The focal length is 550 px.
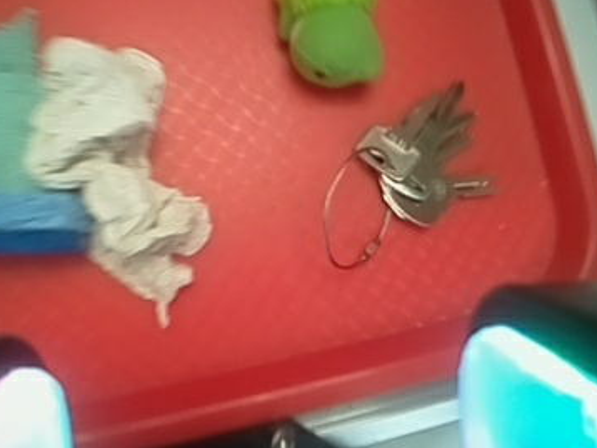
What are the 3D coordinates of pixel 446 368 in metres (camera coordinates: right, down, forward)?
(0.058, 0.057, 0.224)

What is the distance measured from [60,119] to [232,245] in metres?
0.083

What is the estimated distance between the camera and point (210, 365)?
22.2cm

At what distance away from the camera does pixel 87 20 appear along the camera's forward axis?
0.221m

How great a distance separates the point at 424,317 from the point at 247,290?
7.6 cm

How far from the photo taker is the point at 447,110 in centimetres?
24.2

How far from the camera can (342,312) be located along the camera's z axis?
23.2 cm

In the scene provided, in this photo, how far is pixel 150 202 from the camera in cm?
20.3

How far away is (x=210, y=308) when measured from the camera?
0.732 ft

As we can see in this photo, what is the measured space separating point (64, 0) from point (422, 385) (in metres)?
0.220

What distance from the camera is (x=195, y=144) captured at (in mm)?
226

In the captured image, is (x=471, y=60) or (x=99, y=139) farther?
(x=471, y=60)

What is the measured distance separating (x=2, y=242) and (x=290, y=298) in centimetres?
11.2

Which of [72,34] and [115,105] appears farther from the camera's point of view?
[72,34]

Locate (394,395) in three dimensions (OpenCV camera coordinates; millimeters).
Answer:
(39, 70, 230)

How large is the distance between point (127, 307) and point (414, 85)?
0.154m

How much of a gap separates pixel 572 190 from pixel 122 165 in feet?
0.622

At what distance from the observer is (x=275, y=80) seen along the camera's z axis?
0.763 feet

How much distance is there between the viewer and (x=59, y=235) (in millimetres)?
191

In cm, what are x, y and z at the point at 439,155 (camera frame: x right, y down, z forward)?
(6.1, -2.9, 23.8)
